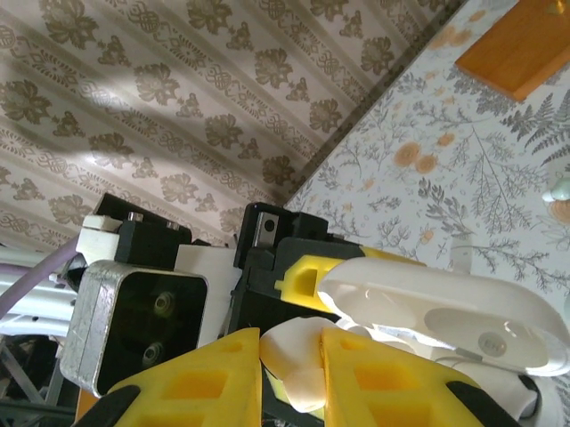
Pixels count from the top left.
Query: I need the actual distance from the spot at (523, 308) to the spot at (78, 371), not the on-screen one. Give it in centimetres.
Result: Just about 12.4 centimetres.
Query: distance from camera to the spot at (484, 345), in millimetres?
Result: It's roughly 81 millimetres from the lens.
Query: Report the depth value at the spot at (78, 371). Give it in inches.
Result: Depth: 4.3 inches.
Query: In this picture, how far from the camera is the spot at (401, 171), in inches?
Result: About 19.0 inches from the camera.
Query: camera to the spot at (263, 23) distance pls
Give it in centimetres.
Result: The spot at (263, 23) sits about 55.7 centimetres away.
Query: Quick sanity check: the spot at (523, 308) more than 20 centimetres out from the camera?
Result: no
